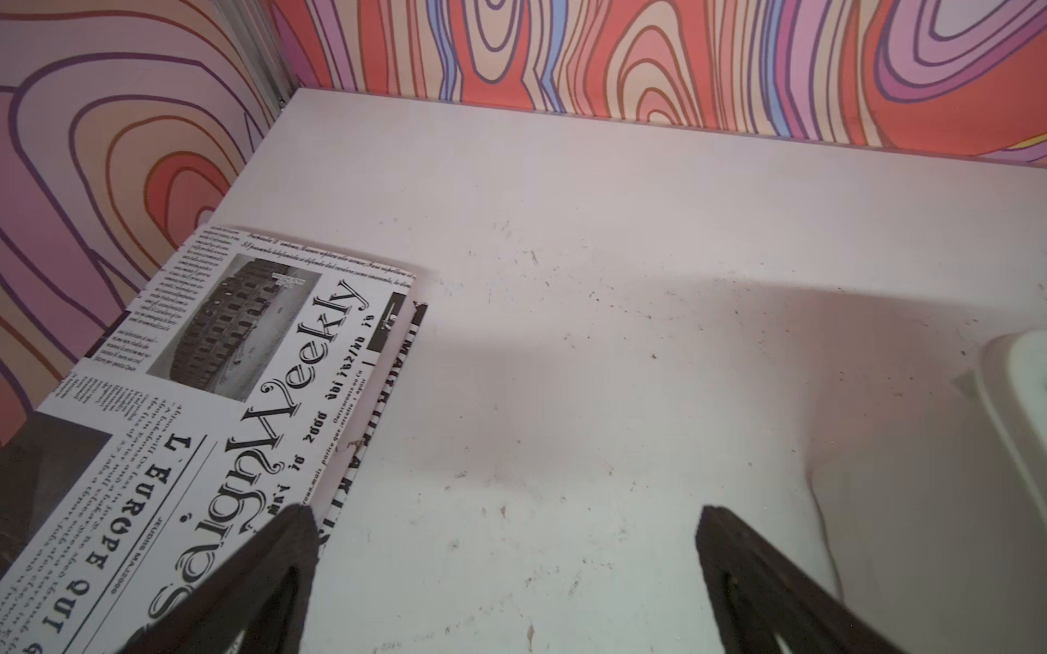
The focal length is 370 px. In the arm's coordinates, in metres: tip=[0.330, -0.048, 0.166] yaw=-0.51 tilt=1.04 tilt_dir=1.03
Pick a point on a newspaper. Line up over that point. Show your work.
Newspaper: at (227, 396)
Spot straight below the gripper: (513, 553)
Offset right in the image ~ -0.175 m
Offset up in the image ~ 0.074 m
Image right, in the arm's axes = (cos(yaw), sin(yaw)) = (cos(-0.51), sin(-0.51)) = (0.873, -0.488)
Image up, in the arm's axes = (-sin(yaw), cos(yaw)) = (0.488, 0.873)
Move = offset right * image right + offset up * image up = -0.175 * (0.873, -0.488) + 0.074 * (0.488, 0.873) = (-0.117, 0.150) m
Goal = tip + move = (0.330, -0.048) + (-0.117, 0.150) = (0.213, 0.102) m
Length of the move = sqrt((-0.117)**2 + 0.150**2) = 0.190 m
Lined up already (within 0.02 m)? 0.190 >= 0.02, so no
